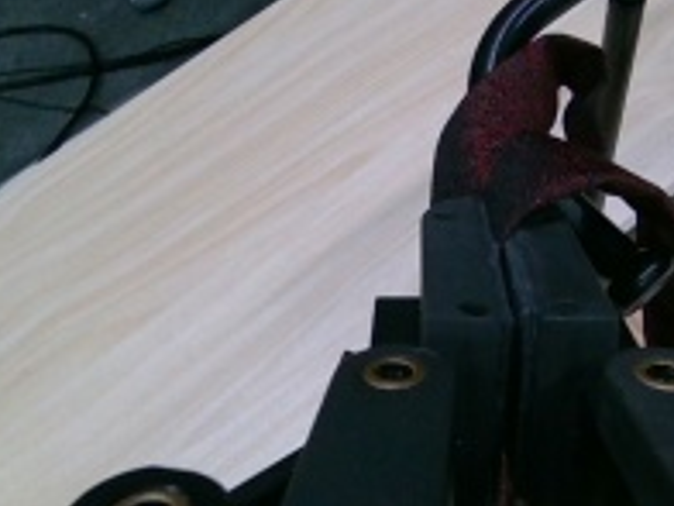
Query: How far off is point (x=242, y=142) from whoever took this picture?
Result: approx. 38.2 cm
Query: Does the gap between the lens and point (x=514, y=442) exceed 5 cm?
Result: yes
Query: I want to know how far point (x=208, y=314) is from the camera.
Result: approx. 34.4 cm
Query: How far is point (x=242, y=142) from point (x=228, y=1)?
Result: approx. 103.8 cm
